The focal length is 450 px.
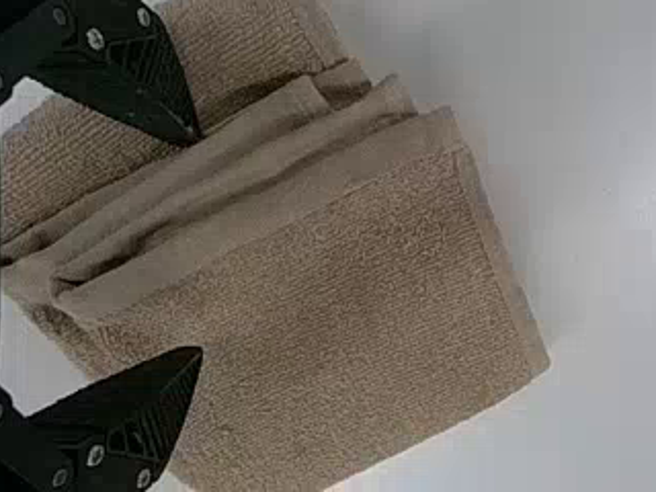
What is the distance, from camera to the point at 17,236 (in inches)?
7.45

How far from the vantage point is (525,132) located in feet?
0.68

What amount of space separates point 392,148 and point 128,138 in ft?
0.34

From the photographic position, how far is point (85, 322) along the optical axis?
0.19 metres

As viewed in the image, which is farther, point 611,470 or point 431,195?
point 611,470

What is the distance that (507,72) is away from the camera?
0.20 m

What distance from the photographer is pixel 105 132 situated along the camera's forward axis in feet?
0.58

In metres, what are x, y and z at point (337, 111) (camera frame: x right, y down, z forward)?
(0.004, -0.050, 0.165)

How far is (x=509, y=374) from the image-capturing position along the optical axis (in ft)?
0.62

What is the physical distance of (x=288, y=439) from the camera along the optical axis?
20.9 centimetres

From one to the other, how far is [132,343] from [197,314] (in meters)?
0.03

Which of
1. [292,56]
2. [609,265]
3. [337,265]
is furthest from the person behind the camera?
[609,265]

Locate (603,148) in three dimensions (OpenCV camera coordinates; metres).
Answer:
(0.138, -0.049, 0.209)

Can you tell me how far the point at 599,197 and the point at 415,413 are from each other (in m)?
0.14

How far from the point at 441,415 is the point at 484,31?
0.569 feet

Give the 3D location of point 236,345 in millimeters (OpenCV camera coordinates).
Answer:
(-40, 44, 203)

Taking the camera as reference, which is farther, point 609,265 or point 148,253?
point 609,265

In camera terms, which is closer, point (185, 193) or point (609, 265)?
point (185, 193)

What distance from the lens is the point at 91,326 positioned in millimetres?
192

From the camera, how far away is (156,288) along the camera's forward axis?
0.19 m

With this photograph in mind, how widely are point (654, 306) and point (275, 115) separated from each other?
23.5cm

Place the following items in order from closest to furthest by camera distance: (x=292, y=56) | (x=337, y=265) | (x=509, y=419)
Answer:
1. (x=292, y=56)
2. (x=337, y=265)
3. (x=509, y=419)

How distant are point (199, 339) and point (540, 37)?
203 mm
